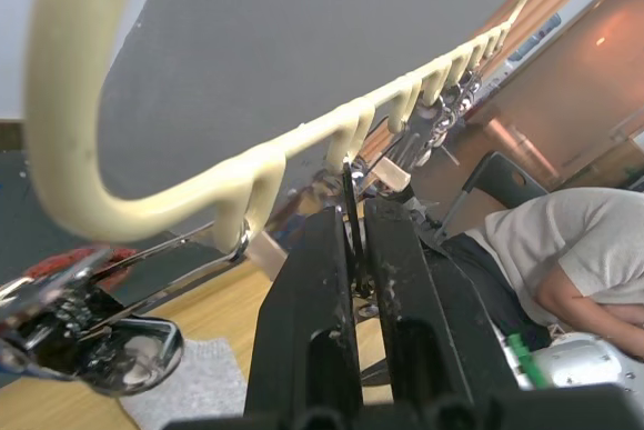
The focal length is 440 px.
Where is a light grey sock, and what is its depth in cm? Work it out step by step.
Pixel: (205, 387)
Edges: (124, 407), (239, 369)
Size in the image = √((239 − 124)² + (407 − 369)²) = 121 px
Actual size ≈ 9.2 cm
Distance from the camera = focal length × actual size ÷ size in the image = 440 × 9.2 ÷ 121 = 33.5 cm
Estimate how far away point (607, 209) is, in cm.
93.0
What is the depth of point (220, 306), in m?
0.387
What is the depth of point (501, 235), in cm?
98.7
